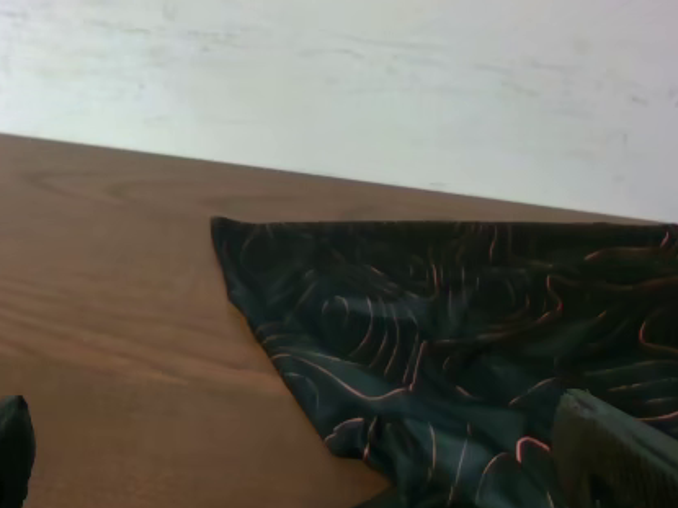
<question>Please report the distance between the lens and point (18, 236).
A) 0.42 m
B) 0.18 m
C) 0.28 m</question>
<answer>A)</answer>
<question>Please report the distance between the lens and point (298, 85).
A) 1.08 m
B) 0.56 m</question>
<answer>B)</answer>
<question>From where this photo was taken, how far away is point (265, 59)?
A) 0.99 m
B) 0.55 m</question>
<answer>B)</answer>
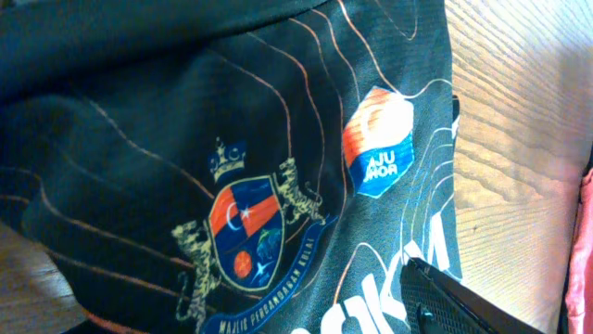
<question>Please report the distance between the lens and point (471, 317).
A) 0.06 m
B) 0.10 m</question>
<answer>A)</answer>
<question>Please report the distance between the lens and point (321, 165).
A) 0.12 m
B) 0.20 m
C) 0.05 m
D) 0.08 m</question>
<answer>A)</answer>
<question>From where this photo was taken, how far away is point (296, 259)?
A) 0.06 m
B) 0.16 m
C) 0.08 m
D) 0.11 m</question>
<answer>D)</answer>
